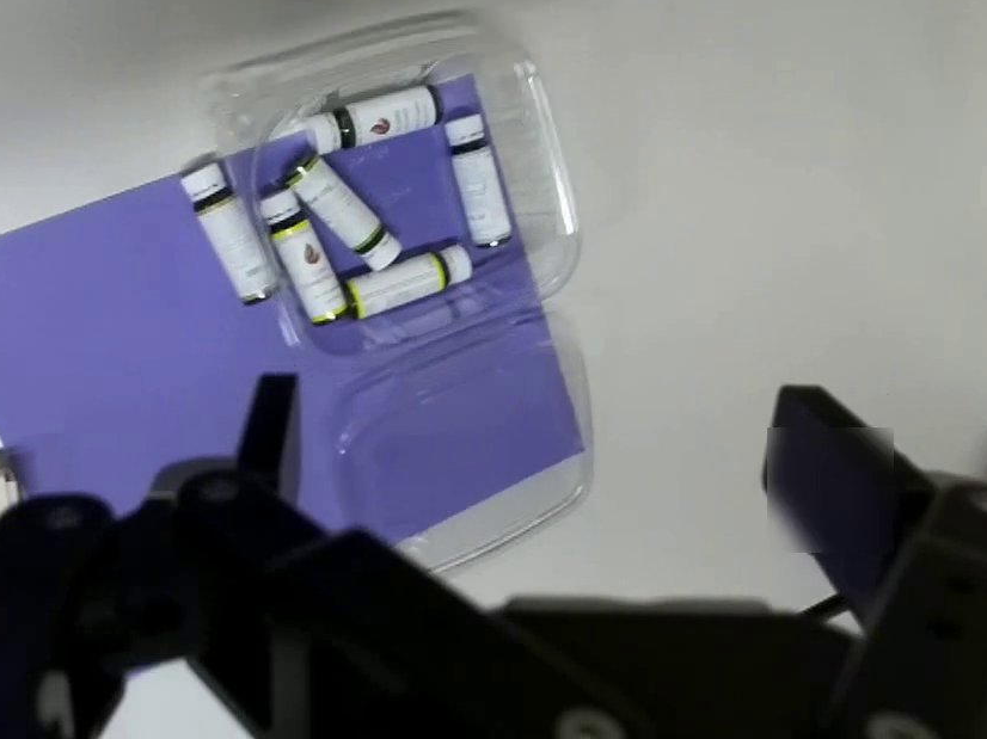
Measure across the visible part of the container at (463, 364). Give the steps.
True span ≈ 33.8 cm
Opposite edges: (357, 31), (504, 543)
Apparent span = √((504 - 357)² + (543 - 31)²) = 533 px
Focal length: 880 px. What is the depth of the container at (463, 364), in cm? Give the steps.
Distance = focal length × true span / apparent span = 880 × 33.8 / 533 = 55.8 cm
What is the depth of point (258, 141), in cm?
49.4
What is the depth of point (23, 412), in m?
0.472
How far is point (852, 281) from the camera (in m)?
0.660
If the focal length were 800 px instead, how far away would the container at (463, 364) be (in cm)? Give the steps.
Distance = focal length × true span / apparent span = 800 × 33.8 / 533 = 50.7 cm
